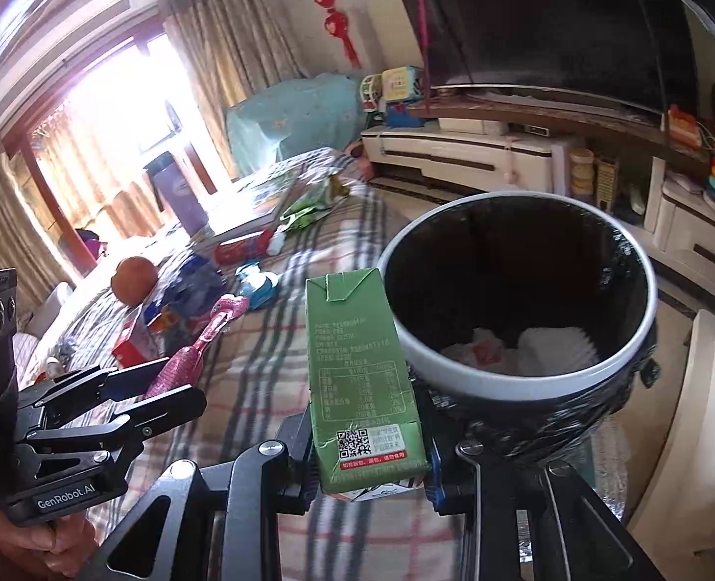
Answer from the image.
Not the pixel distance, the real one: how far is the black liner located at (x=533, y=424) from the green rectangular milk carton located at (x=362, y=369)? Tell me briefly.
approx 10.3 cm
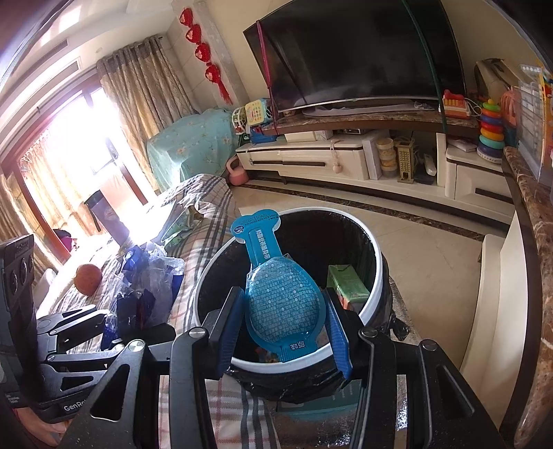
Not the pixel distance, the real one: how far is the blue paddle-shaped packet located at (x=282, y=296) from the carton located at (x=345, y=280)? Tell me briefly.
approx 14.2 cm
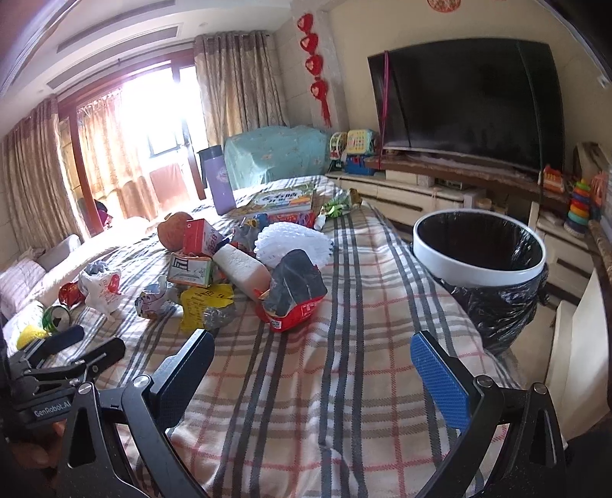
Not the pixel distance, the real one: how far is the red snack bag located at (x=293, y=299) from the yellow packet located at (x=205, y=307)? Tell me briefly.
approx 9.1 cm
